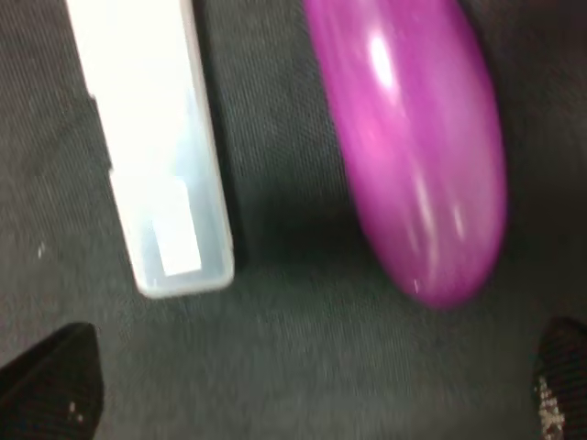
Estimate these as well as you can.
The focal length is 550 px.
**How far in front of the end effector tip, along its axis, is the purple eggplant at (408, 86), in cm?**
Around 5.3 centimeters to go.

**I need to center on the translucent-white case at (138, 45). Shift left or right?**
Pretty sure it's left.

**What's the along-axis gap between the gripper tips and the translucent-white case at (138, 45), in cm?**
The translucent-white case at (138, 45) is 7.3 centimeters ahead.

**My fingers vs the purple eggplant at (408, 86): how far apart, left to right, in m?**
About 0.027 meters right, I think.

